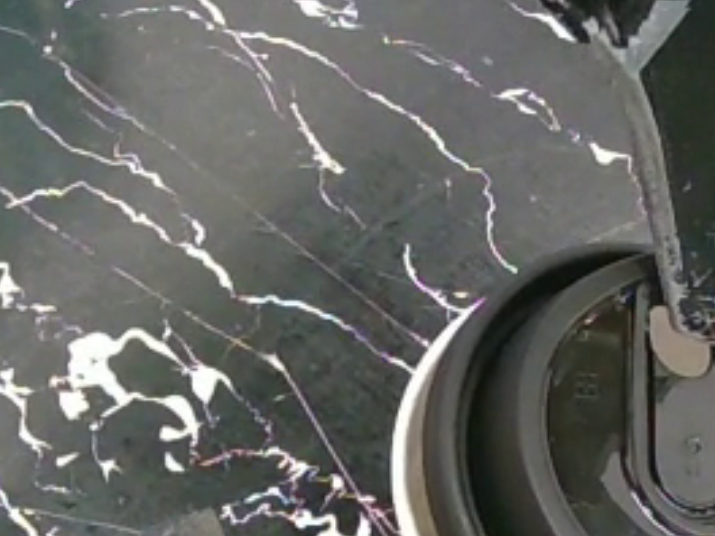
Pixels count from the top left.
Distance from camera to the spot at pixel (x=296, y=201): does it exceed 20 centimetres?
A) No
B) Yes
B

How far back from the lens is the spot at pixel (x=190, y=296)?
A) 31.0 centimetres
B) 14.4 centimetres
A

Tell me if the spot at pixel (x=377, y=60) is nearer to the camera than 70 centimetres.
A) Yes
B) No
A

